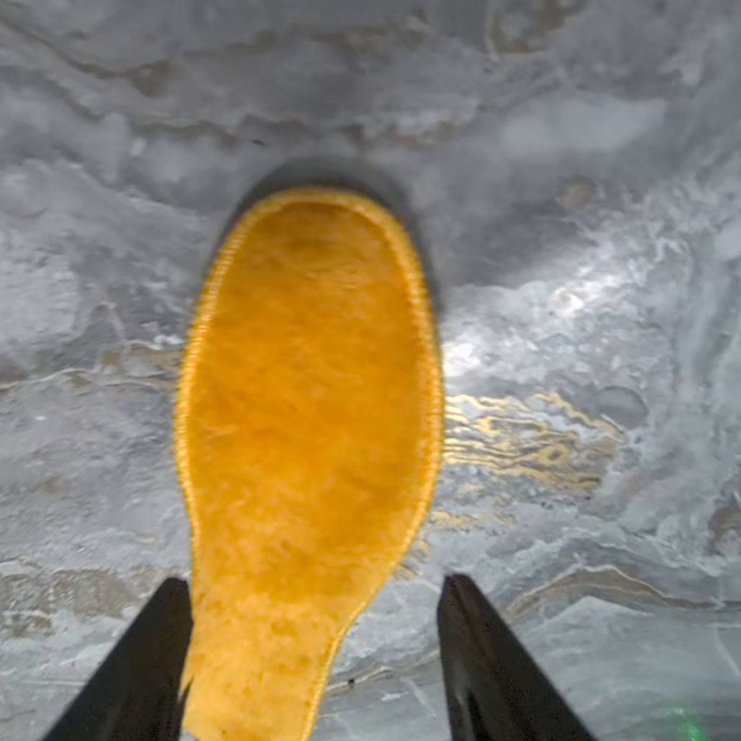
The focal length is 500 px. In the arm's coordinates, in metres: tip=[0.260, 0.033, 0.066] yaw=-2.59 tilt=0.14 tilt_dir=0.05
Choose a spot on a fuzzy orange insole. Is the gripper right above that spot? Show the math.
Fuzzy orange insole: at (309, 434)
Spot straight below the gripper: (345, 443)
Offset right in the picture: about -0.011 m
Offset up in the picture: about 0.002 m
Picture right, in the arm's axes = (cos(yaw), sin(yaw)) = (cos(-2.59), sin(-2.59)) = (-0.852, -0.524)
Picture up, in the arm's axes = (-sin(yaw), cos(yaw)) = (0.524, -0.852)
Move = offset right * picture right + offset up * picture up = -0.011 * (-0.852, -0.524) + 0.002 * (0.524, -0.852) = (0.010, 0.004) m
Target = tip + move = (0.260, 0.033) + (0.010, 0.004) = (0.270, 0.037) m
Length of the move = sqrt(0.010^2 + 0.004^2) = 0.011 m
Lined up (within 0.02 m)? 0.011 < 0.02, so yes
